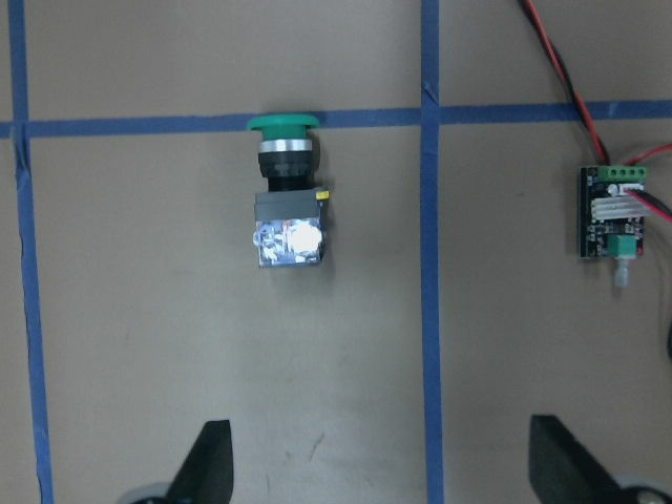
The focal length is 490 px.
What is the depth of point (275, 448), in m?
0.290
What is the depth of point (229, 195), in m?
0.282
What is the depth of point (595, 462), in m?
0.116
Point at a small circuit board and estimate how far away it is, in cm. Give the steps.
Pixel: (612, 215)
Endpoints: (613, 166), (613, 255)
Span in the image = 255 - 166 = 89 px
Physical span ~ 4.7 cm
Depth = focal length * physical span / span in the image = 490 * 4.7 / 89 = 25.9 cm
